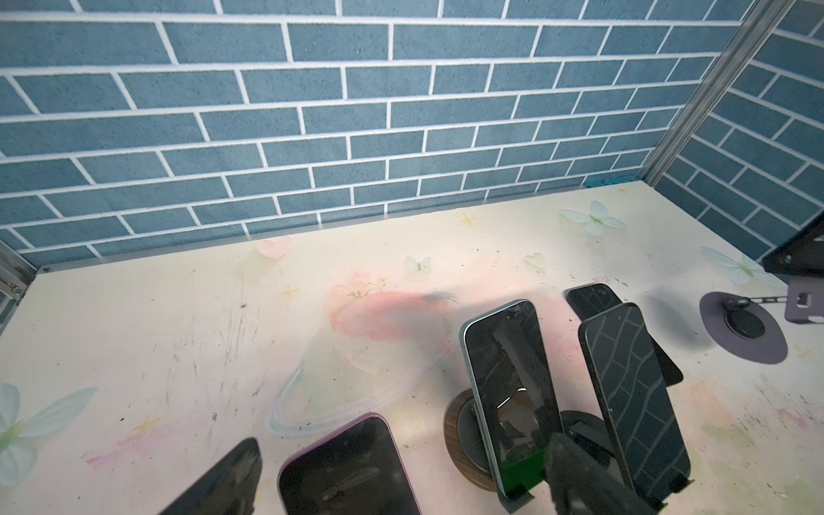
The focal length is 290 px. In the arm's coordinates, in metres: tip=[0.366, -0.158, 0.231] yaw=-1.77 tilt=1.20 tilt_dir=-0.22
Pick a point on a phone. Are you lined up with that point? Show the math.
Phone: pixel (502, 344)
Going straight down, the gripper lands at: (385, 503)
Offset right in the picture: about 0.091 m
Offset up in the picture: about 0.095 m
Picture right, in the arm's axes = (cos(yaw), sin(yaw)) = (cos(-1.77), sin(-1.77)) = (-0.198, -0.980)
Picture up, in the arm's axes = (-sin(yaw), cos(yaw)) = (0.980, -0.198)
Move = offset right * picture right + offset up * picture up = 0.091 * (-0.198, -0.980) + 0.095 * (0.980, -0.198) = (0.075, -0.108) m
Target = tip + move = (0.366, -0.158) + (0.075, -0.108) = (0.441, -0.266) m
Distance to move = sqrt(0.075^2 + (-0.108)^2) = 0.131 m
Lined up (within 0.02 m)? 0.131 >= 0.02, so no
